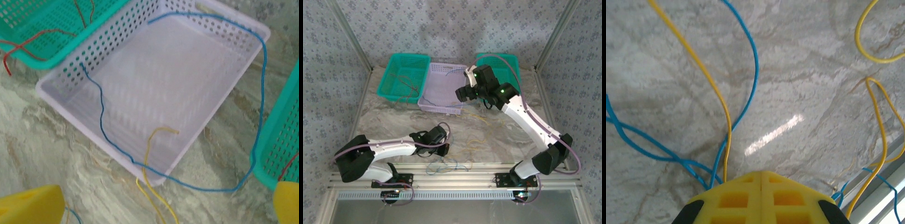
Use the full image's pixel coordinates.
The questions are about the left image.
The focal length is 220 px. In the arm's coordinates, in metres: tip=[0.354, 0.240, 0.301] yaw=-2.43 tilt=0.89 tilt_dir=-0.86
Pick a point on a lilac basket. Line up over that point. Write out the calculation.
Lilac basket: pixel (59, 92)
Where the gripper would land: (170, 211)
Error right in the image: about -0.194 m
Error up in the image: about 0.196 m
Image right, in the arm's axes = (cos(yaw), sin(yaw)) = (cos(-2.43), sin(-2.43)) = (-0.757, -0.653)
Image up, in the arm's axes = (-sin(yaw), cos(yaw)) = (0.653, -0.757)
Move = error right * image right + error up * image up = -0.194 * (-0.757, -0.653) + 0.196 * (0.653, -0.757) = (0.275, -0.022) m
New position = tip + move = (0.354, 0.240) + (0.275, -0.022) = (0.629, 0.218) m
Distance to move = sqrt(0.275^2 + (-0.022)^2) = 0.276 m
Lined up before the move (within 0.02 m)? 0.276 >= 0.02, so no
